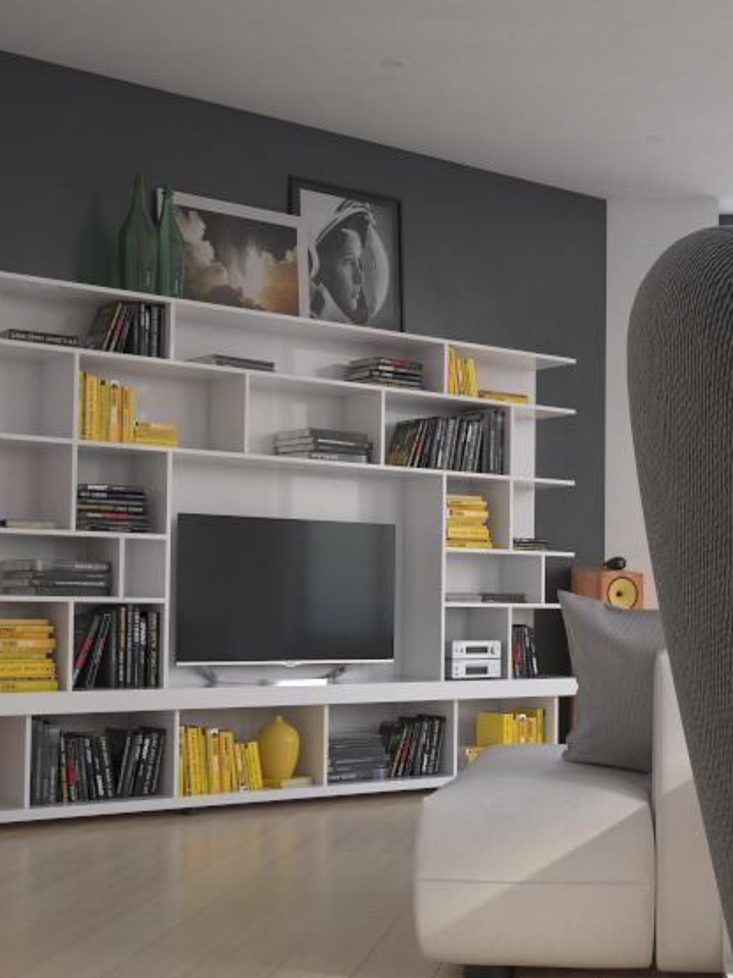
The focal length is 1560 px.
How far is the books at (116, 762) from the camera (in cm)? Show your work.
Edges: (117, 727), (112, 796)
Actual size ≈ 26.8 cm
Size in pixels = √((117 − 112)² + (796 − 727)²) = 69 px
Distance = focal length × actual size / size in pixels = 1560 × 26.8 / 69 = 605.9 cm
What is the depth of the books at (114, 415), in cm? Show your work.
Edges: (114, 381), (114, 441)
Actual size ≈ 23.9 cm
Size in pixels = 441 − 381 = 60 px
Distance = focal length × actual size / size in pixels = 1560 × 23.9 / 60 = 621.4 cm
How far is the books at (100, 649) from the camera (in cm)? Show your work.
Edges: (110, 611), (92, 687)
Actual size ≈ 30.8 cm
Size in pixels = √((110 − 92)² + (687 − 611)²) = 78 px
Distance = focal length × actual size / size in pixels = 1560 × 30.8 / 78 = 616.0 cm
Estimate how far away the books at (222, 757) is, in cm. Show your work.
Edges: (219, 732), (225, 790)
Actual size ≈ 23.8 cm
Size in pixels = √((225 − 219)² + (790 − 732)²) = 58 px
Distance = focal length × actual size / size in pixels = 1560 × 23.8 / 58 = 640.1 cm
